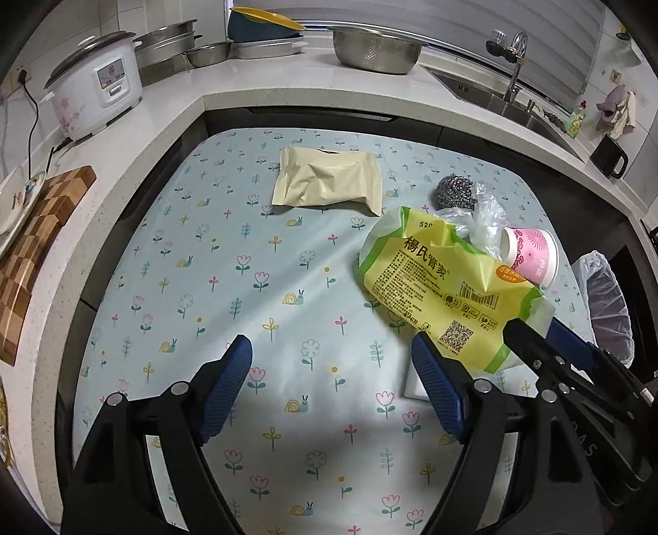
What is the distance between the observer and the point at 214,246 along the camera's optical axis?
0.266 meters

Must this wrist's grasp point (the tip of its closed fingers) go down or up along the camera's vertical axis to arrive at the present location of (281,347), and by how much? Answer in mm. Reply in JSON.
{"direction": "down", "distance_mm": 35}

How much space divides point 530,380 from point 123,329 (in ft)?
1.461

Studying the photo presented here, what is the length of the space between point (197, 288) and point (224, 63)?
0.764 metres

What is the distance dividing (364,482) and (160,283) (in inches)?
11.03

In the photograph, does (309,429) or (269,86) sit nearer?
(309,429)

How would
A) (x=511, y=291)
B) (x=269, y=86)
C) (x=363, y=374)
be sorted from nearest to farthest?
(x=511, y=291) < (x=363, y=374) < (x=269, y=86)

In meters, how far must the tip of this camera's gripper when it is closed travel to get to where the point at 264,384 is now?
0.103

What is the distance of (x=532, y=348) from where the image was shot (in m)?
0.099

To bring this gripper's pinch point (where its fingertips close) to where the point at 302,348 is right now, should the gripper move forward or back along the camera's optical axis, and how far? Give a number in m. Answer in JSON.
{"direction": "forward", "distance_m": 0.079}

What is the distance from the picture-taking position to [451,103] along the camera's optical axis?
420 mm

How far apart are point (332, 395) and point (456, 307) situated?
0.400 feet

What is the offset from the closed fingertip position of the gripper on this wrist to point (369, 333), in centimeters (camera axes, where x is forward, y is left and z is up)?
(9.0, -3.5, -2.5)

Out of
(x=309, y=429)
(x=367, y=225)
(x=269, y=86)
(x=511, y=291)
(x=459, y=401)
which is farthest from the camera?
(x=269, y=86)

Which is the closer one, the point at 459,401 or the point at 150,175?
the point at 459,401

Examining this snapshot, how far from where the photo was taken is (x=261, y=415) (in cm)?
17.6

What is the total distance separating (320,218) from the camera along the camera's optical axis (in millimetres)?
292

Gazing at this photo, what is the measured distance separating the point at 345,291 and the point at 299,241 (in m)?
0.076

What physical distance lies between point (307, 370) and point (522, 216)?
40.4 cm

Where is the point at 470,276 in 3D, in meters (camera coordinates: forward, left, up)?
(0.155, -0.097, -0.007)

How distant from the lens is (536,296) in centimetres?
11.7

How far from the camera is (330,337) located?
217mm

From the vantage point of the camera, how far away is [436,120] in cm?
41.2

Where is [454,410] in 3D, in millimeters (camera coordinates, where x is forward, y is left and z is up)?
(65, -40, -46)

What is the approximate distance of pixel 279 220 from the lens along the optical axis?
0.289 m

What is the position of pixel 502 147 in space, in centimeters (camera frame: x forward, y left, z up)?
(43.1, -39.4, 27.3)

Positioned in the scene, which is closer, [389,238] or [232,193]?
[389,238]
